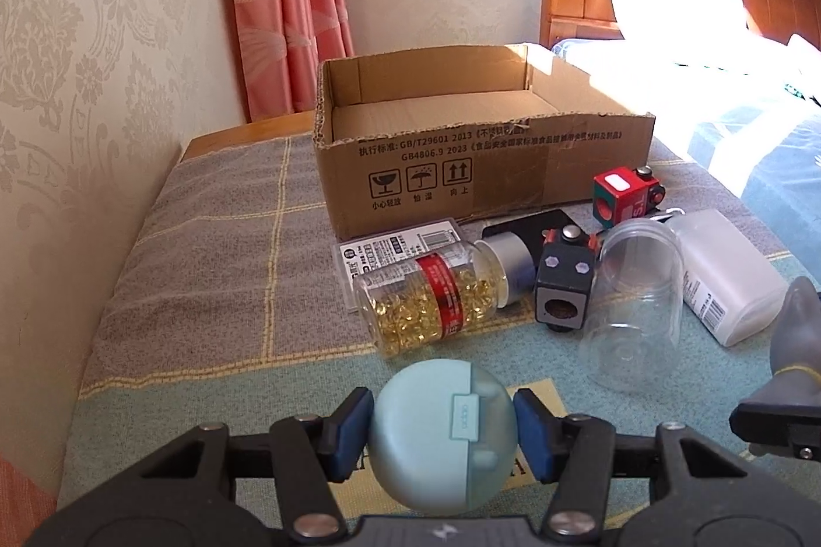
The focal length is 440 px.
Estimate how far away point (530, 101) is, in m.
0.461
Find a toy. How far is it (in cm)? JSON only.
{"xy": [625, 193], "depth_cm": 26.3}
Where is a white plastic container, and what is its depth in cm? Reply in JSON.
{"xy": [732, 288], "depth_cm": 21.3}
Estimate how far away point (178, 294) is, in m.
0.255
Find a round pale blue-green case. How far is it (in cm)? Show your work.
Location: (444, 422)
Edge pixels: (369, 437), (516, 437)
Size in pixels = 516 - 369 = 147 px
Real size ≈ 4.5 cm
Distance from the camera = focal length · real size / size in pixels = 440 · 4.5 / 147 = 13.5 cm
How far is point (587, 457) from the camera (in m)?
0.081
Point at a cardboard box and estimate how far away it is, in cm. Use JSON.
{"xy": [463, 132], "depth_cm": 26.1}
